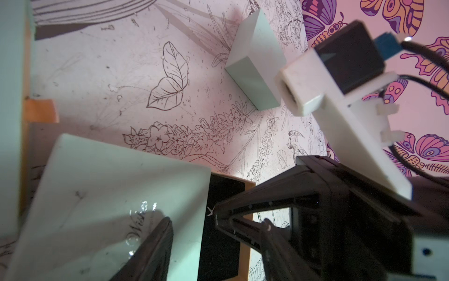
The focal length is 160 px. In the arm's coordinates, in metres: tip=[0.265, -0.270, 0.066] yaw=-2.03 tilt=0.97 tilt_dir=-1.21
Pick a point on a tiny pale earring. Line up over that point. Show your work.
Tiny pale earring: pixel (211, 211)
Spot straight below the gripper: (194, 218)
Offset right in the picture ≈ 0.028 m
Offset up in the picture ≈ -0.002 m
Picture right, in the arm's axes = (cos(yaw), sin(yaw)) = (cos(-2.03), sin(-2.03)) = (-0.443, -0.896)
Picture up, in the arm's axes = (-sin(yaw), cos(yaw)) = (0.896, -0.443)
Move = offset right * picture right + offset up * picture up = 0.028 * (-0.443, -0.896) + (-0.002) * (0.896, -0.443) = (-0.014, -0.024) m
Goal = tip + move = (0.265, -0.270) + (-0.014, -0.024) = (0.251, -0.294) m
Length of the move = sqrt((-0.014)^2 + (-0.024)^2) = 0.028 m
Lined up before moving (within 0.02 m)? 0.028 >= 0.02, so no
